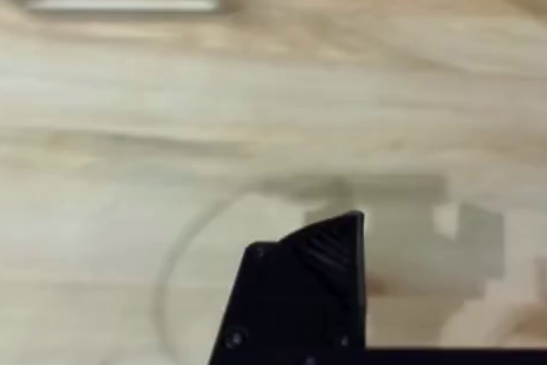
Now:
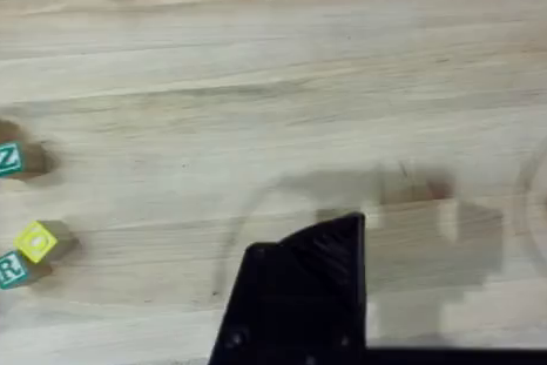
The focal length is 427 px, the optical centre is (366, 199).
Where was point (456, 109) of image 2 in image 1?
[404, 201]
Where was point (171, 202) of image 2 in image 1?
[60, 262]
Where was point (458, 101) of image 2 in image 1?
[408, 193]
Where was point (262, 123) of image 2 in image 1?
[183, 185]
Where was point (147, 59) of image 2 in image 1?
[63, 93]
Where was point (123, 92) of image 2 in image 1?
[27, 126]
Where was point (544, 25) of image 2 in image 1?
[512, 124]
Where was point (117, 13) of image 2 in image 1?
[38, 36]
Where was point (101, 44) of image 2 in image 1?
[12, 67]
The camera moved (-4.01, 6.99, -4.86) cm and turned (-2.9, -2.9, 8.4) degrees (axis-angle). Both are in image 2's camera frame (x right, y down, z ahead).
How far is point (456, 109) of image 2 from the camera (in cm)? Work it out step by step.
Match in image 1: (404, 201)
Lens distortion: small
Without the rotation = (404, 201) rotated by (2.9, 2.9, -8.4) degrees = (424, 172)
Shift in y = 172 - 109 = 63 px
Pixels from centre = 172 - 199 = -27 px
Depth = (focal length · move down - pixels from centre · move ahead) / shift = (427 · 6.99 - (-27) · (-4.86)) / 63 = (2984.73 - 131.22) / 63 = 2853.51 / 63 = 45.3 cm
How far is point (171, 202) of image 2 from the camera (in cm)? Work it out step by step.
Match in image 1: (60, 262)
Lens distortion: small
Without the rotation = (60, 262) rotated by (2.9, 2.9, -8.4) degrees = (104, 279)
Shift in y = 279 - 202 = 77 px
Pixels from centre = 279 - 199 = 80 px
Depth = (focal length · move down - pixels from centre · move ahead) / shift = (427 · 6.99 - 80 · (-4.86)) / 77 = (2984.73 - (-388.8)) / 77 = 3373.53 / 77 = 43.8 cm
